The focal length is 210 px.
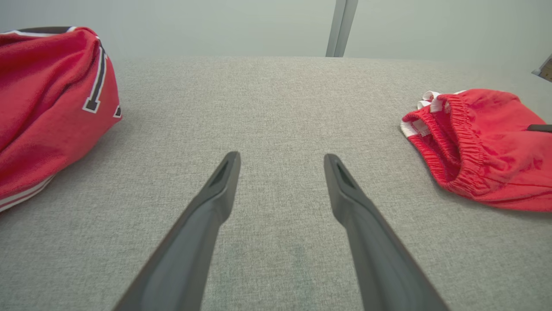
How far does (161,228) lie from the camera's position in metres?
0.15

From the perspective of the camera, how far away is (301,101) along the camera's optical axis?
0.26 m

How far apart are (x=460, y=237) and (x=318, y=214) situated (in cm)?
11.6

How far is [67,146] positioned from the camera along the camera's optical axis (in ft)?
0.50

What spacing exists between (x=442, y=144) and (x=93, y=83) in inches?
12.21

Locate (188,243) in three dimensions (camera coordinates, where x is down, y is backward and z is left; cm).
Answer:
(2.9, -6.4, 2.6)

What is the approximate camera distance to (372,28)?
62.8 centimetres

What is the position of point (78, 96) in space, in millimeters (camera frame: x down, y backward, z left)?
(-39, -149, 145)

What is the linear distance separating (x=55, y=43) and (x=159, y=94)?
0.12 metres

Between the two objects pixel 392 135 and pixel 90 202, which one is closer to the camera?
pixel 90 202

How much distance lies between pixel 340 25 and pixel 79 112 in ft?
2.14

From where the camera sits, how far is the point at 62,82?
0.14 metres

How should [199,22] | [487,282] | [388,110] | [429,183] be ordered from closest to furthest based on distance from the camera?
[487,282], [429,183], [388,110], [199,22]

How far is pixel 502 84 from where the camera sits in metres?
0.35

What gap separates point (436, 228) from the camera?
0.545 ft

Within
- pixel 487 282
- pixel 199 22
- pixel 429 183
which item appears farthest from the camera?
pixel 199 22

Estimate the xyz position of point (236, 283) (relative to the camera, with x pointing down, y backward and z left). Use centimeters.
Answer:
(8.7, -13.5, 2.5)

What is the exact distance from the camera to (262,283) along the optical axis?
0.446 ft

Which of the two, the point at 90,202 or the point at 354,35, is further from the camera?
the point at 354,35

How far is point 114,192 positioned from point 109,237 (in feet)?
0.12

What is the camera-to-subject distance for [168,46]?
52.6 cm

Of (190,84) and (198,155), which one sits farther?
(190,84)

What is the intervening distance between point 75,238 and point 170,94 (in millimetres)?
173
